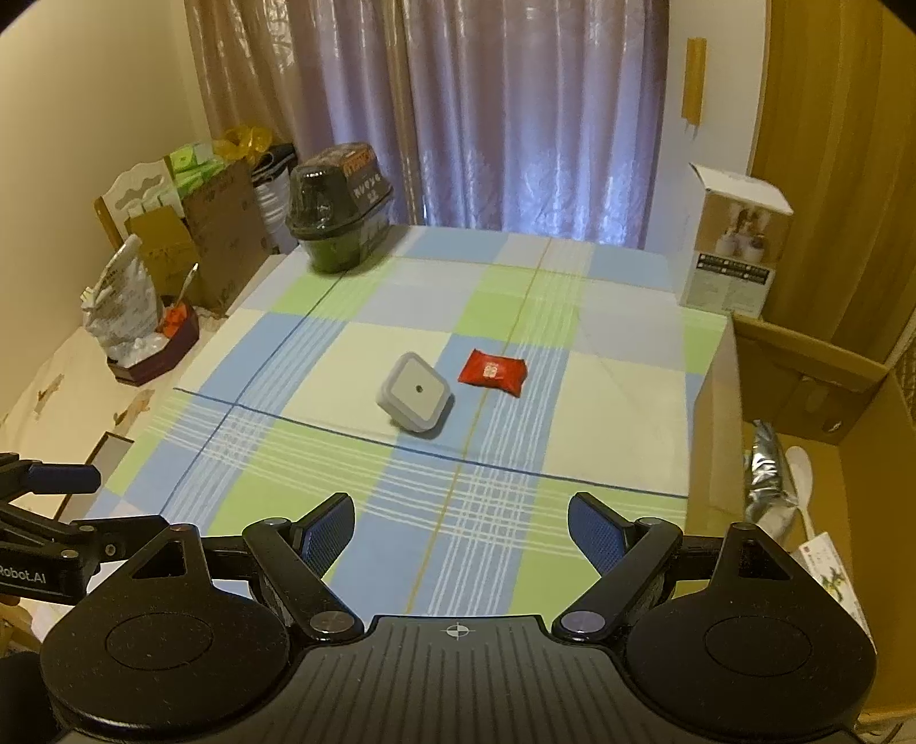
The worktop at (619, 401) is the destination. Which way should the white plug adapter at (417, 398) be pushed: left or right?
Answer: right
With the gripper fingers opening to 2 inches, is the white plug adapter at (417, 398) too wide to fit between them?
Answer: yes
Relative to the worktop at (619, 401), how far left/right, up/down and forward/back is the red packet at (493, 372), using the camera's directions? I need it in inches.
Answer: 5.3 inches to the left, 1.2 inches up, 0.7 inches forward
